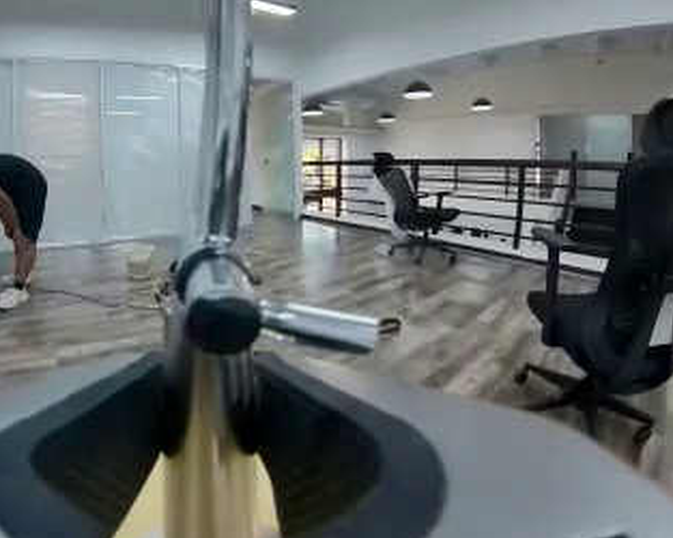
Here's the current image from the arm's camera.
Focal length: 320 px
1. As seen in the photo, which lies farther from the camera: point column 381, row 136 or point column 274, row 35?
Point column 381, row 136
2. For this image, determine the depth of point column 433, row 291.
2.71 m
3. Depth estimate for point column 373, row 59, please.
3.93 m
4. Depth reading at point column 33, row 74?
2.13 m
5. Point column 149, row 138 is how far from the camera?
3.42 m
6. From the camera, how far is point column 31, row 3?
1.78 m
